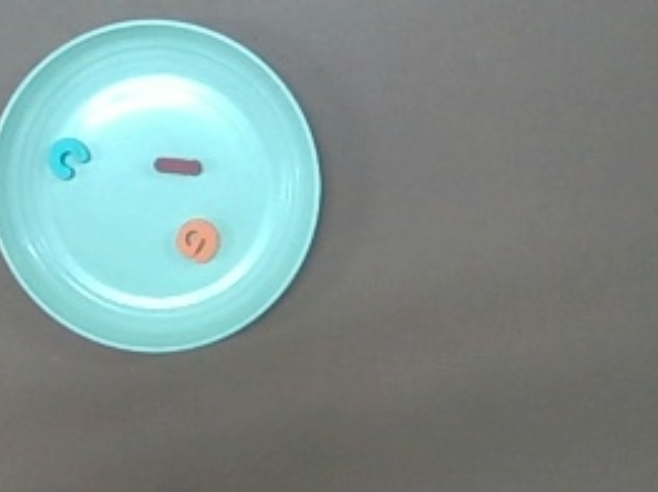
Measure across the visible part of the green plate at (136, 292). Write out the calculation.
True size ≈ 19.7 cm
Edges: (155, 21), (155, 352)
Apparent size = 352 - 21 = 331 px
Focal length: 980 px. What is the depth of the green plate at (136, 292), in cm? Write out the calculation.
Distance = focal length × true size / apparent size = 980 × 19.7 / 331 = 58.3 cm
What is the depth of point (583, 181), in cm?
59.5
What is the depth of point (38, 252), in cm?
59.2
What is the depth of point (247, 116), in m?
0.585
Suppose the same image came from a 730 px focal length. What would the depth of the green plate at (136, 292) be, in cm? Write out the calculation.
Distance = focal length × true size / apparent size = 730 × 19.7 / 331 = 43.4 cm
